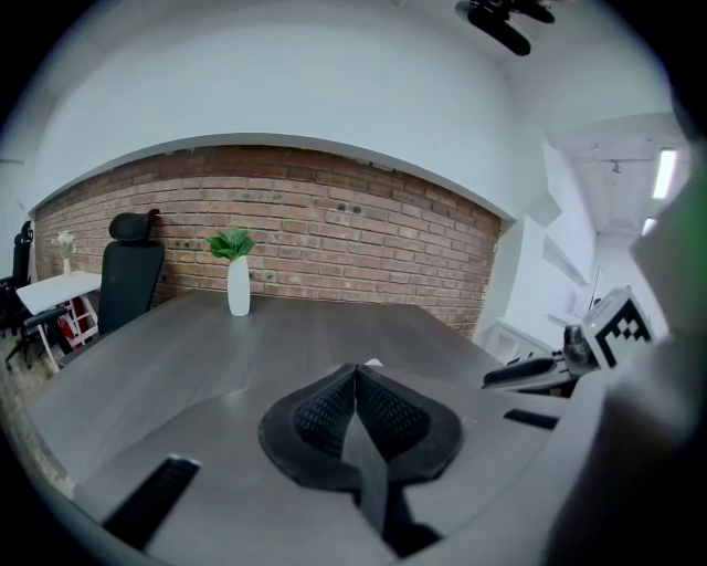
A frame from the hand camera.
Prompt: which one closer to camera, the spot at pixel x=242, y=218 or the spot at pixel x=444, y=366?
Response: The spot at pixel x=444, y=366

Prompt: From the camera, how far is the spot at pixel x=245, y=413? No need to be exact. Don't use digits.
Response: Five centimetres

Prompt: Tell me the distance from the camera to the red brick wall at x=333, y=233. No need to be exact. Don't use digits.
Response: Seventy-four centimetres

Prompt: Depth order question: does the spot at pixel x=466, y=230 come after the spot at pixel x=384, y=196 going away from the camera? Write 1 for yes and 0 for no.
Response: 1

Prompt: How far does the spot at pixel x=355, y=158 lie from the point of view of this shot? No need to be exact. Don't use digits.
Response: Sixty-six centimetres

